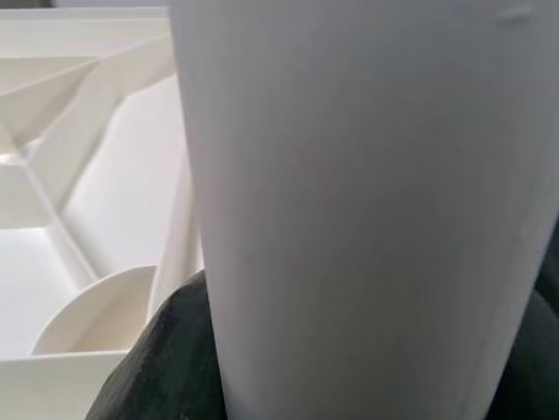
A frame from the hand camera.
what is distance of pixel (553, 75) to the camera
I need it in centimetres. No need to be exact. 5
Pixel (70, 147) and pixel (541, 335): distance? I need it in centimetres. No need to be exact. 28
What's the range from the camera to pixel (541, 335)? I need it in centimetres. No need to be exact. 6
does the camera sit more than 10 centimeters from pixel (12, 253) yes
How far do you reckon pixel (5, 160) is from pixel (153, 355)? I need it in centimetres. No need to be exact. 25
